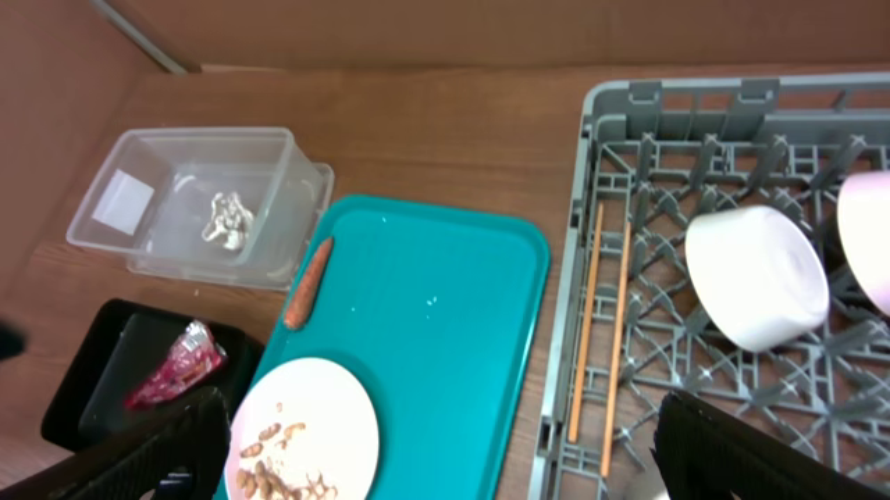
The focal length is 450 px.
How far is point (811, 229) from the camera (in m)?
0.417
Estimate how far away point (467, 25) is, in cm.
58.8
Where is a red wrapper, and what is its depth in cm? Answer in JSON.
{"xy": [196, 356], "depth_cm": 55.4}
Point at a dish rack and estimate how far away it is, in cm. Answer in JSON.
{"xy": [682, 154], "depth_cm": 48.4}
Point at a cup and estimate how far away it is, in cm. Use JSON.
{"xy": [753, 261], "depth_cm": 32.7}
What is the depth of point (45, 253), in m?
0.776
